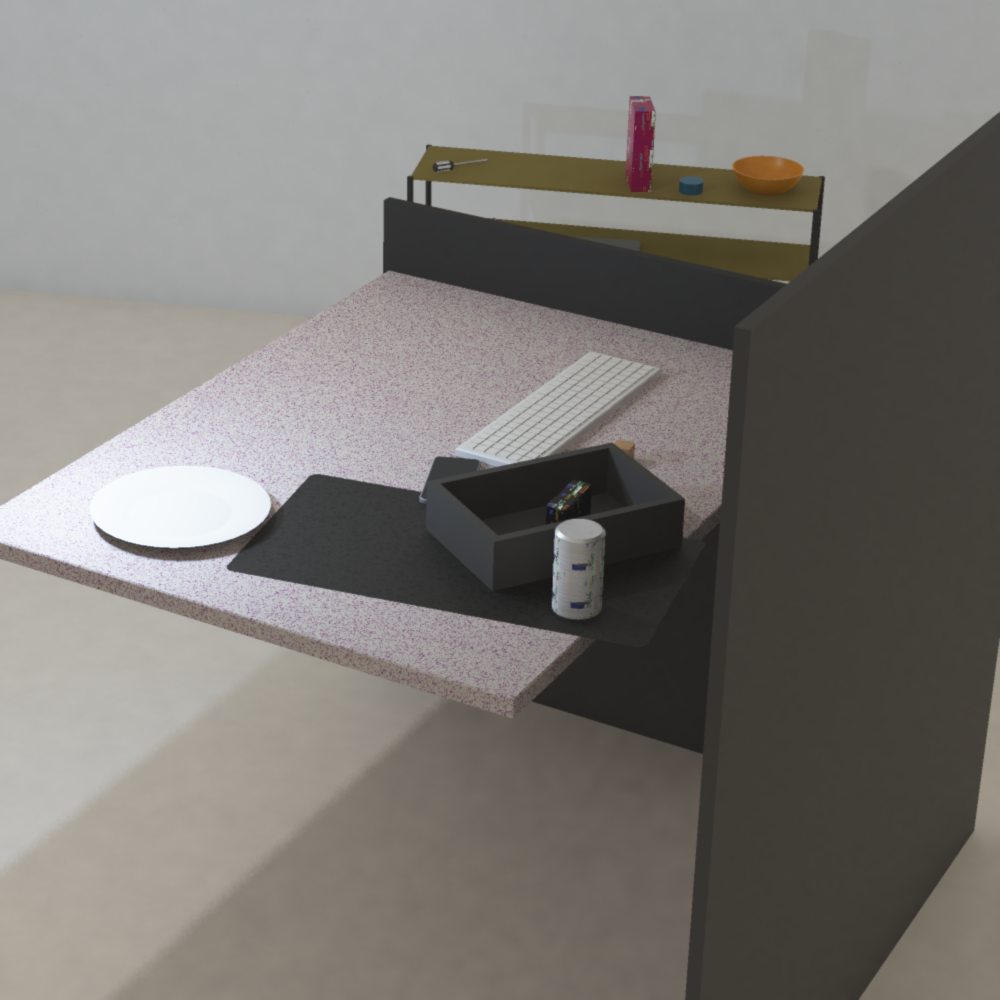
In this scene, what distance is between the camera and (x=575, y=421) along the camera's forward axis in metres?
3.850

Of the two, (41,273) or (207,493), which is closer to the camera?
(207,493)

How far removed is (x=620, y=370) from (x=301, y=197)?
89.00 inches

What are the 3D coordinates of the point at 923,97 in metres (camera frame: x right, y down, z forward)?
(0.966, -0.918, 5.754)

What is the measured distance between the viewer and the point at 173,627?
15.949 feet

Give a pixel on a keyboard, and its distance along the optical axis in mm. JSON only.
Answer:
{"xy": [560, 410], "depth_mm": 3886}

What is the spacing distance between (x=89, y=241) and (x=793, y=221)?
5.712 ft

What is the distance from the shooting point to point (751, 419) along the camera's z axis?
2.838 meters

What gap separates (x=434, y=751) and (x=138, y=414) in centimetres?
155.3

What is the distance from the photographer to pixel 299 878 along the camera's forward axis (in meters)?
4.138

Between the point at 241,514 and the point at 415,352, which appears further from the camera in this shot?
the point at 415,352

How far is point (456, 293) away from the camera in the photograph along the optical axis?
14.244 ft

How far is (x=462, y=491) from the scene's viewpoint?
11.618 ft

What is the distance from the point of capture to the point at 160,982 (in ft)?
12.746

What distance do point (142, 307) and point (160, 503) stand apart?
9.038ft

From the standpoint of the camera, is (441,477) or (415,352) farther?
(415,352)

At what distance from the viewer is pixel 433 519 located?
3.526 metres

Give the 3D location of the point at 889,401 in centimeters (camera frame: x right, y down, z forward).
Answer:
(50.7, -12.8, 328.6)
